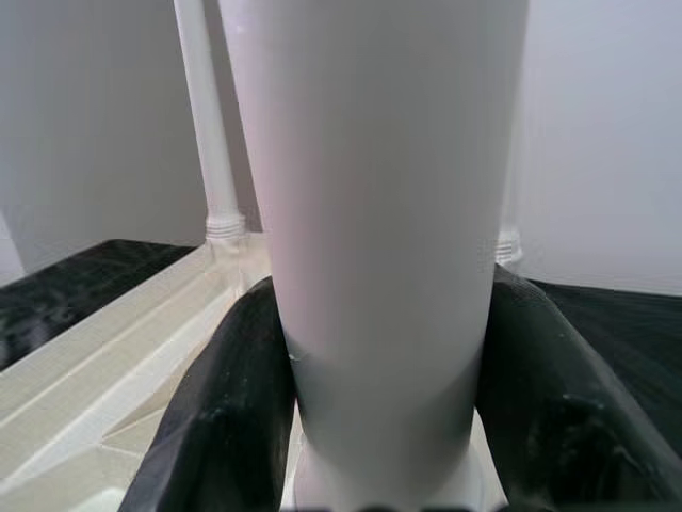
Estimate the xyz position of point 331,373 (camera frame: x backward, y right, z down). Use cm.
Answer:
(-6.7, -0.2, 1.9)

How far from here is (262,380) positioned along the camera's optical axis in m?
0.060

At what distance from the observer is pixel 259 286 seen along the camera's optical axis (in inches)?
3.12

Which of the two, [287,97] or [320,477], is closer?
[287,97]

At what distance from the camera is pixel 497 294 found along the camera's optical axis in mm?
71

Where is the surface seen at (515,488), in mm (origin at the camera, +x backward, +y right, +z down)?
(-63, 25, 35)

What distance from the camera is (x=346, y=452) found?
74 millimetres

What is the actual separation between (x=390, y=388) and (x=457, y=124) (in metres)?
0.039

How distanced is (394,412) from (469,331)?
0.68 inches

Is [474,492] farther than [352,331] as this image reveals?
Yes

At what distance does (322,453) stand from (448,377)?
30mm

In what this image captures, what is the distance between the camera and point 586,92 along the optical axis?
1.426 feet

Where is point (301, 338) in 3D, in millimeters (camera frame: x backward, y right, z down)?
(-67, -6, 14)

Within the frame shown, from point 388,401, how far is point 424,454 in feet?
0.051

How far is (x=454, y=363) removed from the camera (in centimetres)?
6.5

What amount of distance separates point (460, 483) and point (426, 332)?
1.65 inches

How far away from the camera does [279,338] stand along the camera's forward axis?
0.225 ft

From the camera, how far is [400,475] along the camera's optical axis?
2.96 inches

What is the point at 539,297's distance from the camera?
2.79 inches

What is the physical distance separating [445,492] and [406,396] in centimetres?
2.9
